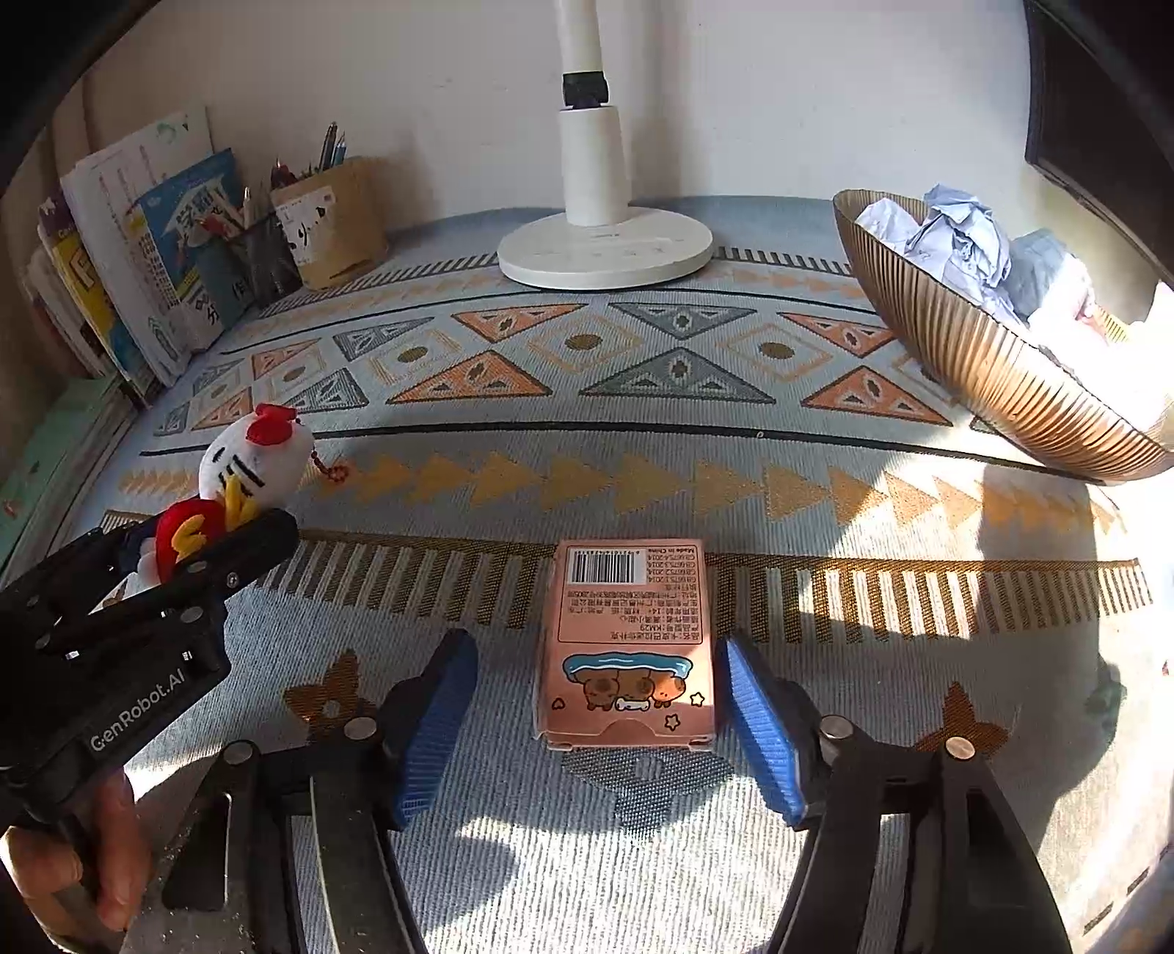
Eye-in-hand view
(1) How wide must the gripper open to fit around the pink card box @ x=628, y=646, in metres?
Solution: Roughly 0.042 metres
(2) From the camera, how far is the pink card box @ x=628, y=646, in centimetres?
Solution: Roughly 10.8 centimetres
